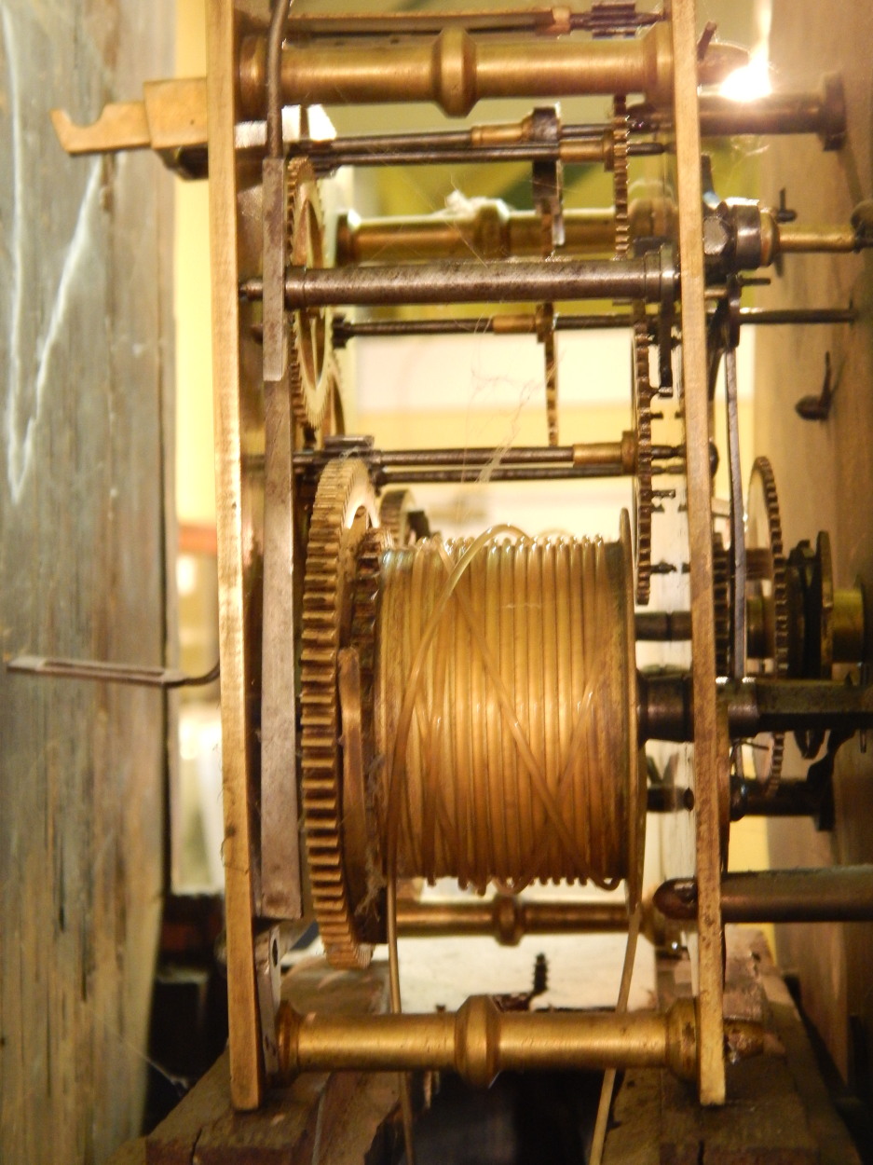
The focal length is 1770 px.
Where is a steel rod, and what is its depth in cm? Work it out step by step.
Location: (566, 322)
Endpoints: (333, 331), (854, 312)
Span in pixels = √((854 − 333)² + (331 − 312)²) = 521 px
True span ≈ 8.6 cm
Depth = focal length × true span ÷ span in pixels = 1770 × 8.6 ÷ 521 = 29.2 cm
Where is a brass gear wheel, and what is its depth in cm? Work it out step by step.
Location: (321, 692)
Endpoints: (332, 965), (335, 461)
Span in pixels = √((335 − 332)² + (965 − 461)²) = 504 px
True span ≈ 6.5 cm
Depth = focal length × true span ÷ span in pixels = 1770 × 6.5 ÷ 504 = 22.8 cm
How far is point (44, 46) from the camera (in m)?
0.28
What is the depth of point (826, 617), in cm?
26.1
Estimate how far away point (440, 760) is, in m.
0.23
